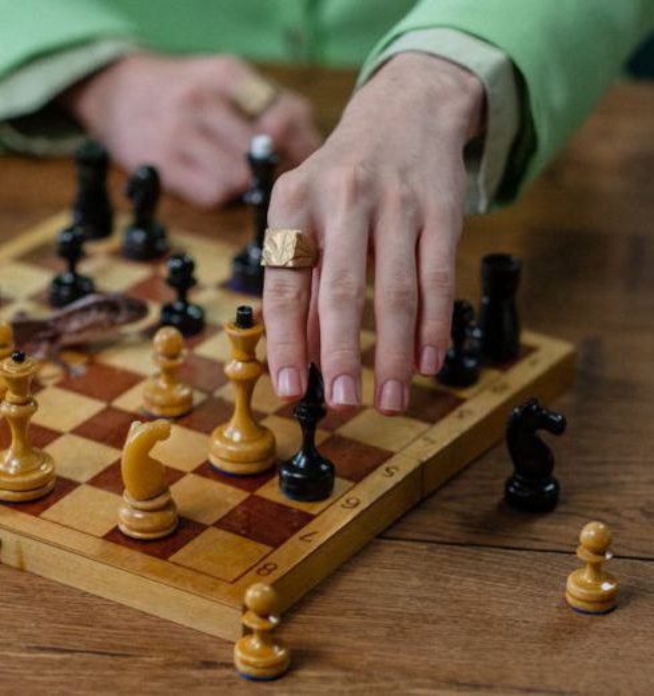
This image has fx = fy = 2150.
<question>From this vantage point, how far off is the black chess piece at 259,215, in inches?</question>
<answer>approx. 39.4 inches</answer>
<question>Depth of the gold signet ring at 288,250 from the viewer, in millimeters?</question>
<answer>approx. 802 millimeters</answer>
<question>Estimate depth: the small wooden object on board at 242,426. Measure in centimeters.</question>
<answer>approx. 82.0 centimeters</answer>
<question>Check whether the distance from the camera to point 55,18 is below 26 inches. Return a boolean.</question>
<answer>false</answer>
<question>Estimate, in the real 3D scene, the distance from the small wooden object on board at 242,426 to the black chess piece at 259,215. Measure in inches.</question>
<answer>approx. 8.0 inches</answer>
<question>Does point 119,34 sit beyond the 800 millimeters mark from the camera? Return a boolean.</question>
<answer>true</answer>
